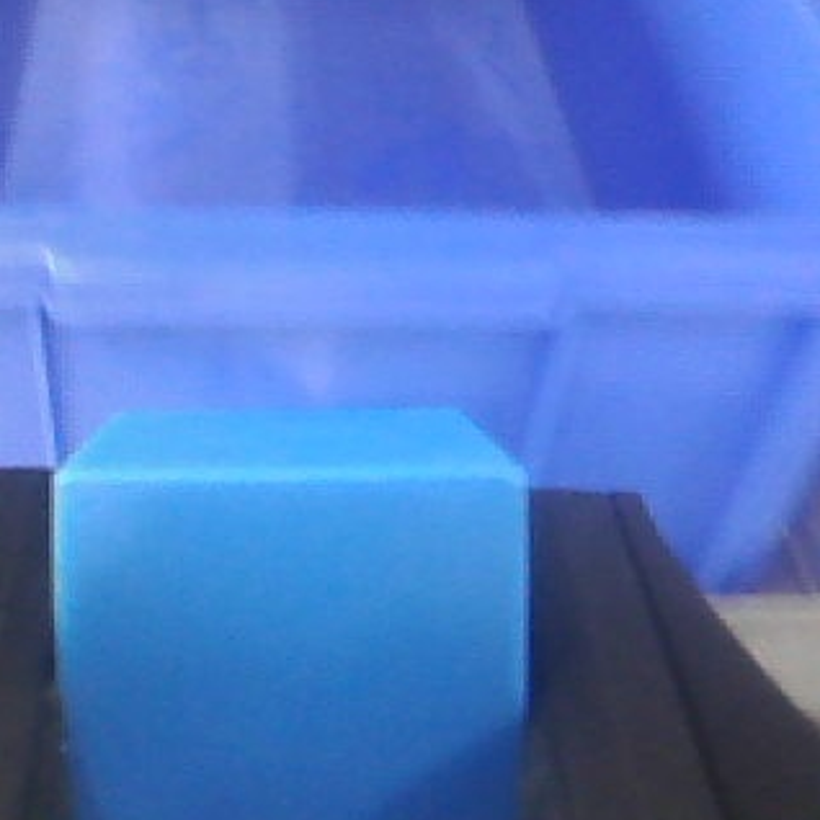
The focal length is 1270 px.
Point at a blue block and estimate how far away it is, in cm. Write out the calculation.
Position in the image: (295, 584)
Endpoints: (60, 673), (525, 669)
Apparent size = √((525 - 60)² + (673 - 669)²) = 465 px
True size ≈ 3.4 cm
Distance from the camera = focal length × true size / apparent size = 1270 × 3.4 / 465 = 9.3 cm
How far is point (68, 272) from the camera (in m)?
0.307
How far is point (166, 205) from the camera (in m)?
0.590
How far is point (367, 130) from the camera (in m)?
0.583
